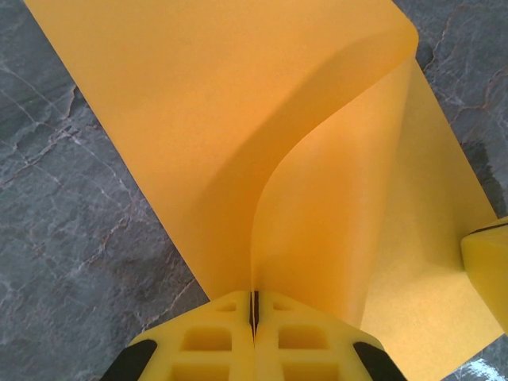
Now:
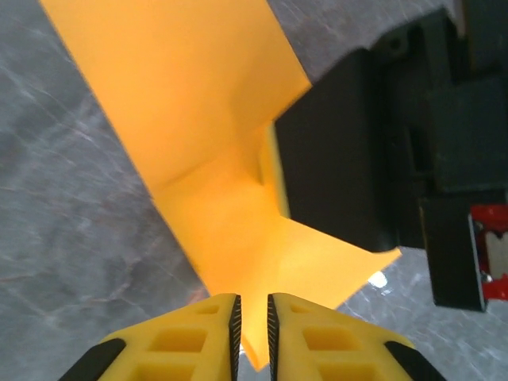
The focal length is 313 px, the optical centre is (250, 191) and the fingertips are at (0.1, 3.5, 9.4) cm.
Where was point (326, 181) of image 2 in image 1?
out of view
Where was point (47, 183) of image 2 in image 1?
[20, 211]
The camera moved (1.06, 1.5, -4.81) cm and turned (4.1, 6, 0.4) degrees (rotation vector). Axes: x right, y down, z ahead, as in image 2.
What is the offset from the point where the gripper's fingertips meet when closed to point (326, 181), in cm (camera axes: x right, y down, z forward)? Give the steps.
In image 1: out of view, so can't triangulate
Depth by eye ≈ 9.8 cm
Right of the camera = (x - centre x) · depth / focal length = (326 - 250) · 9.8 / 313 = 2.4 cm
Down from the camera = (y - centre y) · depth / focal length = (181 - 191) · 9.8 / 313 = -0.3 cm
Offset = (right, down, depth) - fingertips = (2.4, -0.3, 9.8) - (0.1, 3.5, 9.4) = (2.3, -3.8, 0.4) cm
Would closing now pinch that exact spot? no
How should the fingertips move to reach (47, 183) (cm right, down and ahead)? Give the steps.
In image 1: (20, 211)
Lens distortion: small
Corrected for the turn = (20, 211) rotated by (-4.1, -6, -0.4) degrees = (-37, 238)
Parallax in x = -37 - 47 = -84 px
Pixels from centre = -37 - 250 = -287 px
Depth = (focal length · move right - pixels from centre · move ahead) / parallax = (313 · 1.06 - (-287) · (-4.81)) / (-84) = (331.78 - 1380.47) / (-84) = -1048.69 / (-84) = 12.5 cm
Right of the camera = (x - centre x) · depth / focal length = (47 - 250) · 12.5 / 313 = -8.1 cm
Down from the camera = (y - centre y) · depth / focal length = (183 - 191) · 12.5 / 313 = -0.3 cm
Offset = (right, down, depth) - fingertips = (-8.1, -0.3, 12.5) - (0.1, 3.5, 9.4) = (-8.2, -3.8, 3.1) cm
Would closing now pinch that exact spot? no
